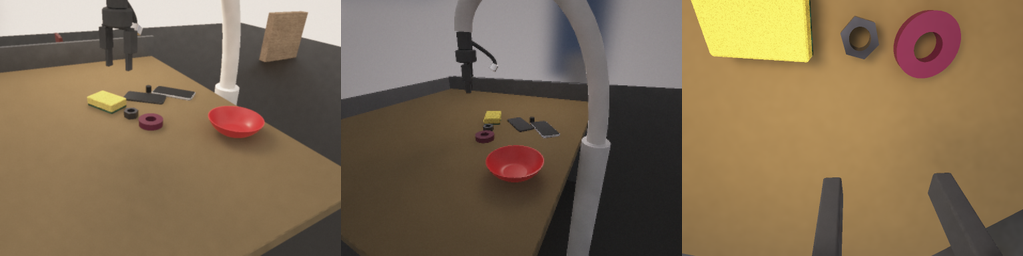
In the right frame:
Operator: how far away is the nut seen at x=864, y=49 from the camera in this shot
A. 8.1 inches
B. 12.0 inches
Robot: A
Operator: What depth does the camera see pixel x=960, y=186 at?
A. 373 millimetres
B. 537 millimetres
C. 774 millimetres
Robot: A
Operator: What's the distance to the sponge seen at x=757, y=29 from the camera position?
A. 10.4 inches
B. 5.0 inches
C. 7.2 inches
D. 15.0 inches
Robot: C
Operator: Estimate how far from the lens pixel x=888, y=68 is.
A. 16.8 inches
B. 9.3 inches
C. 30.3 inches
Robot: B
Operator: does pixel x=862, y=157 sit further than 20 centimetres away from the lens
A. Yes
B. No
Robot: A
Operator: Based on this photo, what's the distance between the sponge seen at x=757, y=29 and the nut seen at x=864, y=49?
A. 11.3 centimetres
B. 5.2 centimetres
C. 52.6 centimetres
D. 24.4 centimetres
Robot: A
